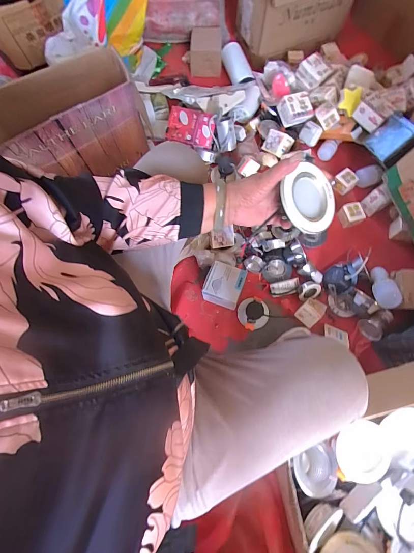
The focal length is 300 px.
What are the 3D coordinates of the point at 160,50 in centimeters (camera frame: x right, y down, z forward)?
(-18.8, -91.1, 122.4)

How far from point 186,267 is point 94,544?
0.737m

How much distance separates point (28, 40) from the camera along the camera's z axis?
1077mm

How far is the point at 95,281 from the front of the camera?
0.284 metres

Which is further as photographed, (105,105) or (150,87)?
(150,87)

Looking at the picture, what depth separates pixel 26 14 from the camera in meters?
1.014

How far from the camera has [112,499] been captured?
218mm

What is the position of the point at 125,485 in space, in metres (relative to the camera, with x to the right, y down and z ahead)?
(-0.061, 0.156, 0.226)

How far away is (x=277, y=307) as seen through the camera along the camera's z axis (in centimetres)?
86.0

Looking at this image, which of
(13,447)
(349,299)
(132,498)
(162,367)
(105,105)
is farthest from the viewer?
(349,299)

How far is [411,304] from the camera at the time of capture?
2.573ft

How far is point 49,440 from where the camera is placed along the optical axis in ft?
0.641

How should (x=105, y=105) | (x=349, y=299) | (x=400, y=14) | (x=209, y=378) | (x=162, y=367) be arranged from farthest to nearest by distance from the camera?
1. (x=400, y=14)
2. (x=349, y=299)
3. (x=105, y=105)
4. (x=209, y=378)
5. (x=162, y=367)

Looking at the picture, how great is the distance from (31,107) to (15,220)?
0.904 metres

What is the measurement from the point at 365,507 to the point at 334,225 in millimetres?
742

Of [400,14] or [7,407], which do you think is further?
[400,14]

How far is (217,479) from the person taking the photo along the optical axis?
376 mm

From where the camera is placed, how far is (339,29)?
3.672 feet

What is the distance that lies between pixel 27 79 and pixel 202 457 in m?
1.049

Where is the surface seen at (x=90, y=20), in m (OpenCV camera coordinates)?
(-0.432, -0.947, 1.121)

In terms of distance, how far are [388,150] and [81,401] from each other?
38.30 inches

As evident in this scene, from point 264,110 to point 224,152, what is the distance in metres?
0.203
